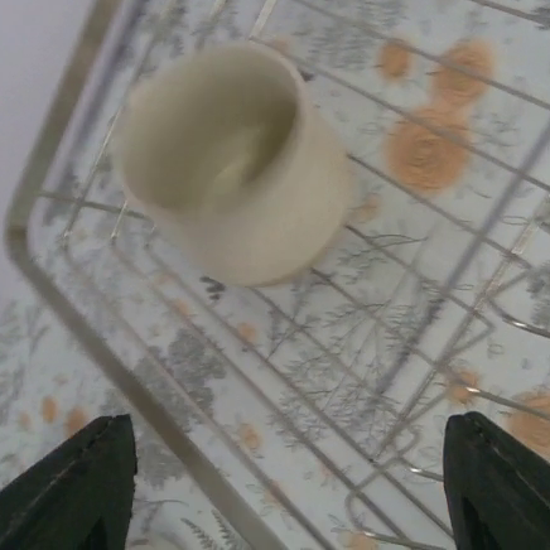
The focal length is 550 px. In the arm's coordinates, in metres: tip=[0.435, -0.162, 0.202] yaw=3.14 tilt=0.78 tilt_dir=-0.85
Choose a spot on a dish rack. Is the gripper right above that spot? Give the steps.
Dish rack: at (529, 297)
Going straight down, the gripper lands at: (513, 358)
Offset right in the picture ≈ 0.009 m
Offset up in the picture ≈ 0.028 m
Picture right, in the arm's axes = (cos(yaw), sin(yaw)) = (cos(3.14), sin(3.14)) = (-1.000, 0.002)
Picture up, in the arm's axes = (-sin(yaw), cos(yaw)) = (-0.002, -1.000)
Move = offset right * picture right + offset up * picture up = 0.009 * (-1.000, 0.002) + 0.028 * (-0.002, -1.000) = (-0.009, -0.028) m
New position = tip + move = (0.435, -0.162) + (-0.009, -0.028) = (0.426, -0.190) m
Distance to move = sqrt((-0.009)^2 + (-0.028)^2) = 0.029 m
Lined up (within 0.02 m)? 0.029 >= 0.02, so no
